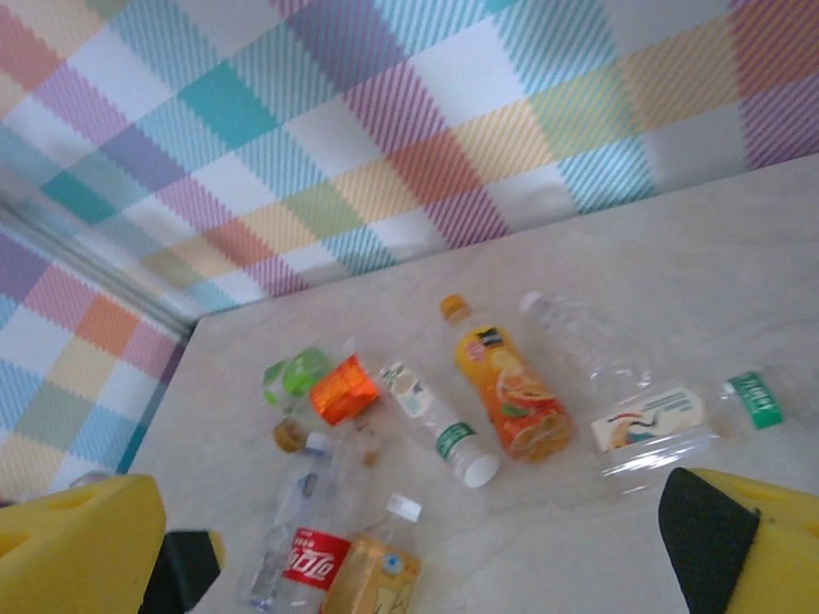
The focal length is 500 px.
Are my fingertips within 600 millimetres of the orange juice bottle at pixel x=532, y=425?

Yes.

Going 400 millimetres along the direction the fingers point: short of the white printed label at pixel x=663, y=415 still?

No.

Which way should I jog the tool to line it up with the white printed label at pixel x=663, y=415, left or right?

right

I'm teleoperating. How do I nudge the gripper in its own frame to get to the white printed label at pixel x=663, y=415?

188 millimetres right; 159 millimetres down; 227 millimetres forward.

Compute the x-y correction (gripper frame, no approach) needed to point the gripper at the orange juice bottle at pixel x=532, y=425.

105 millimetres right; 199 millimetres down.

